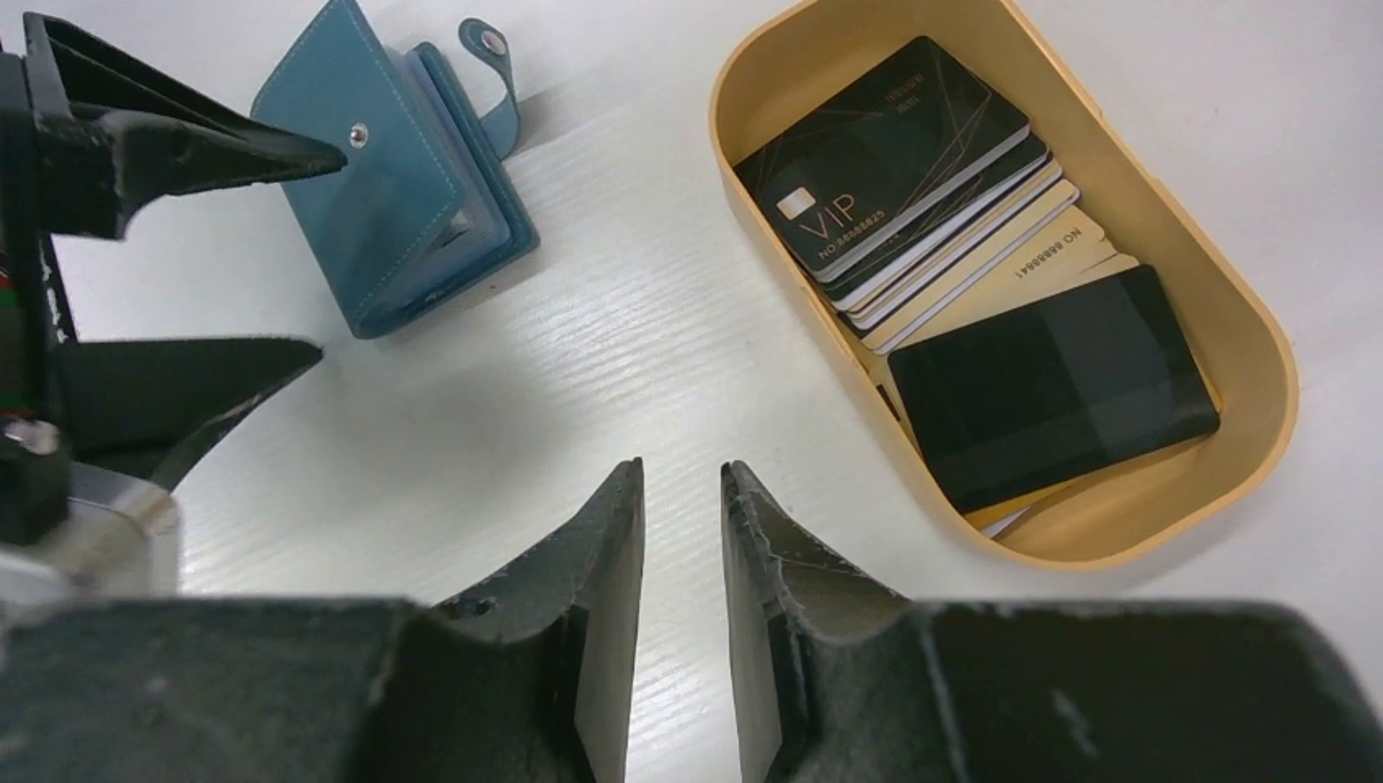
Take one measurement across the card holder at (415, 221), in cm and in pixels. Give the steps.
Actual size: about 9.4 cm
Opposite edges: (289, 200), (515, 92)
Size in pixels = sqrt((515 - 289)^2 + (200 - 92)^2) = 250 px
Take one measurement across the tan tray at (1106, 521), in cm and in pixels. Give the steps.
Actual size: about 10.1 cm
Opposite edges: (840, 368), (1142, 169)
Size in pixels = sqrt((1142 - 840)^2 + (368 - 169)^2) = 362 px
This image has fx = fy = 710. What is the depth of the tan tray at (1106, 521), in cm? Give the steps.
Depth = focal length * actual size / size in pixels = 710 * 10.1 / 362 = 19.8 cm
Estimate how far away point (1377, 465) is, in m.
0.21
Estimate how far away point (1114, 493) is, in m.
0.21
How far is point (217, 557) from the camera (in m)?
0.26
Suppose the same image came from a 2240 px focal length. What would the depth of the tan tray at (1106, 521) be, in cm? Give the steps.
Depth = focal length * actual size / size in pixels = 2240 * 10.1 / 362 = 62.5 cm
